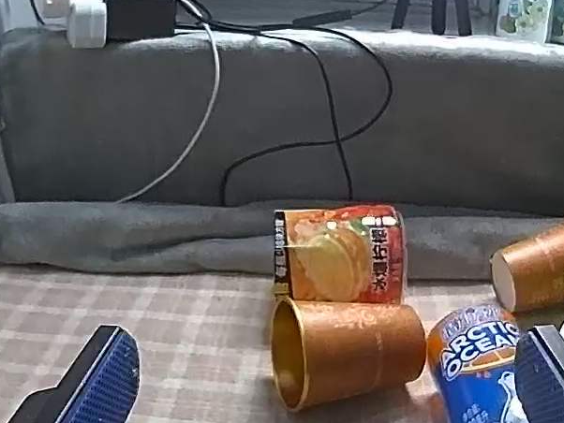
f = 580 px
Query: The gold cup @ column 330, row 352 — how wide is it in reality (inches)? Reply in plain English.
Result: The width of the gold cup @ column 330, row 352 is 2.2 in.
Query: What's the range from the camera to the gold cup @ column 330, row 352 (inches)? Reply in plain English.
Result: The camera is separated from the gold cup @ column 330, row 352 by 12.3 in.
